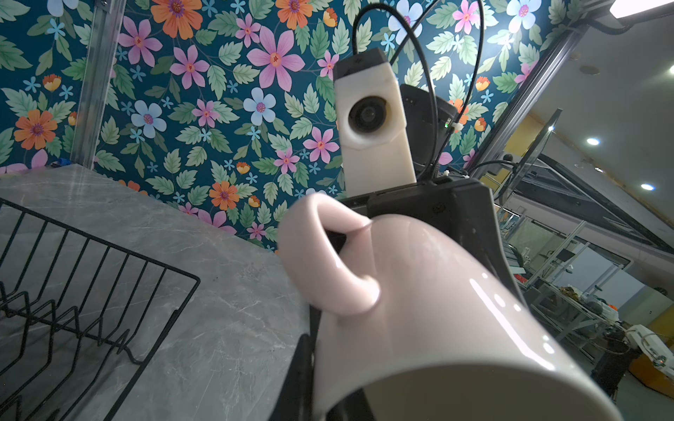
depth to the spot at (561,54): 62.5 centimeters
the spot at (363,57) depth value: 11.8 centimeters
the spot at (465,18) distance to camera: 60.4 centimeters
